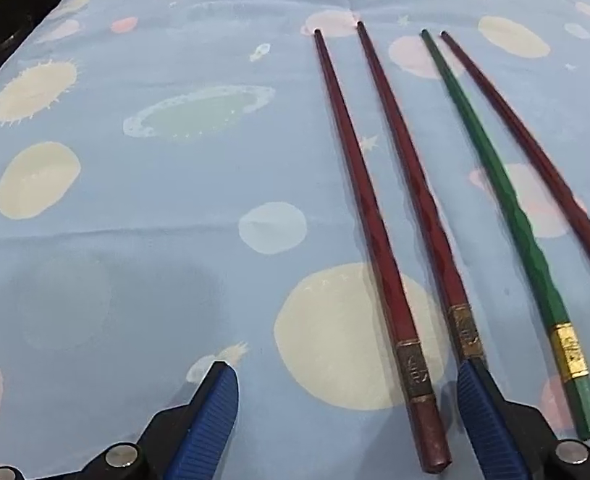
Find which of the cloth near (x=113, y=229) and pixel (x=155, y=447) lies farther from the camera.
The cloth near (x=113, y=229).
At what distance from the camera does pixel (x=108, y=147) appear?
19.4 centimeters.
